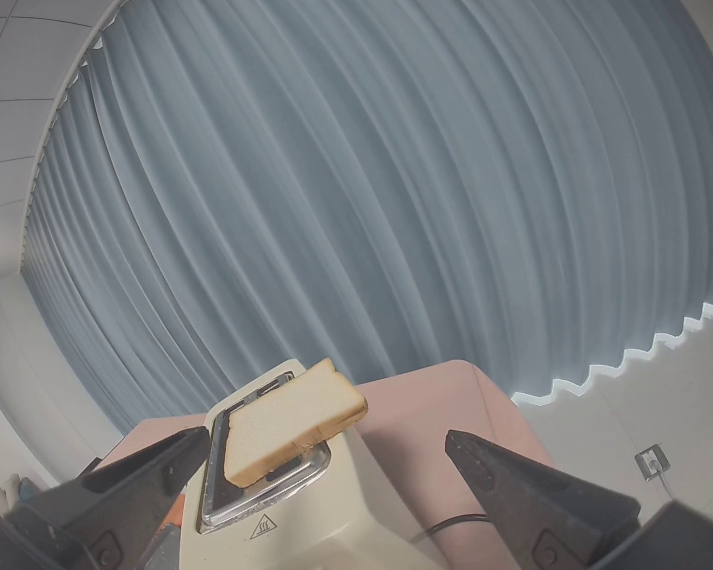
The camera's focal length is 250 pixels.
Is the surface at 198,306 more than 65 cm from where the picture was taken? yes
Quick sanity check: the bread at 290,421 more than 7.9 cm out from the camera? yes
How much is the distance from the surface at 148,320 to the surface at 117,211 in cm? 65.5
